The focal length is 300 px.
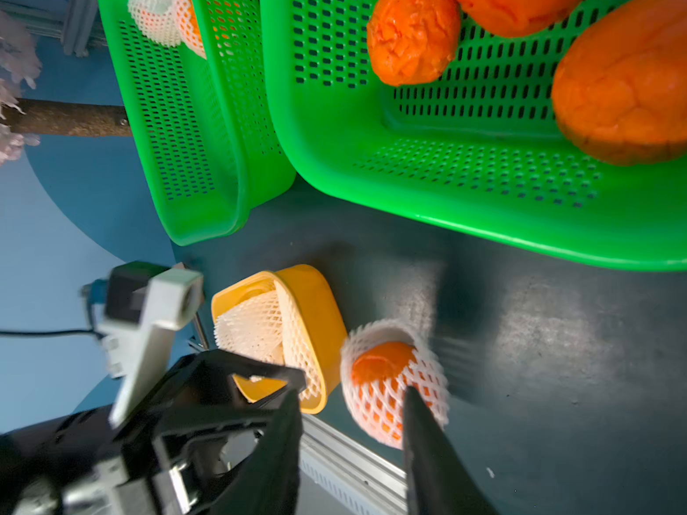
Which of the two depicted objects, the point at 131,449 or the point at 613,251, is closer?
the point at 613,251

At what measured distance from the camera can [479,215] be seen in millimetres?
133

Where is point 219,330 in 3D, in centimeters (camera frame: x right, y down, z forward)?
(-16.2, 8.8, 39.4)

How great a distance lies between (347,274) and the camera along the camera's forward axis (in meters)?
0.348

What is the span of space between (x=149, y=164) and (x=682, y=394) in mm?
572

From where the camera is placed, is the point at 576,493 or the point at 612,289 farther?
the point at 576,493

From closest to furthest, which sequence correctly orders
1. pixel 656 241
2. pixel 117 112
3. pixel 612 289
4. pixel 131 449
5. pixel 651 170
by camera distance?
pixel 656 241, pixel 651 170, pixel 131 449, pixel 612 289, pixel 117 112

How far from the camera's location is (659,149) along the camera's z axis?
4.61 inches

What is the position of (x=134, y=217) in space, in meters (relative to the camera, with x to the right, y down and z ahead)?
(-0.507, -0.091, 0.715)

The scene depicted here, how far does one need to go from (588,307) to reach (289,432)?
0.216 metres

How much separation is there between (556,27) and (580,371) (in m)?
0.212

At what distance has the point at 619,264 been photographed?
0.339 ft

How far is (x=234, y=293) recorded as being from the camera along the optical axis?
42.5 cm

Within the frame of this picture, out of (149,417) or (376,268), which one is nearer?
(149,417)

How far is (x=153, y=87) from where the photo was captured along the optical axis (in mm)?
416

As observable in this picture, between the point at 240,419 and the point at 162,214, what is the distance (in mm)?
351

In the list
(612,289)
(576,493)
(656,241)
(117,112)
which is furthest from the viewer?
(117,112)

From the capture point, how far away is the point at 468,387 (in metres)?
0.280

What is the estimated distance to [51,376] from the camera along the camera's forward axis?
648 millimetres

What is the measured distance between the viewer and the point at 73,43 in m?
0.587

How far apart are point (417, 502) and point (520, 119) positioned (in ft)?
0.672

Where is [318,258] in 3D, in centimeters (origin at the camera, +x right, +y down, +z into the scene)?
(-3.1, 0.0, 37.4)

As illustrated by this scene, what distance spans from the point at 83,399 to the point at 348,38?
0.884m
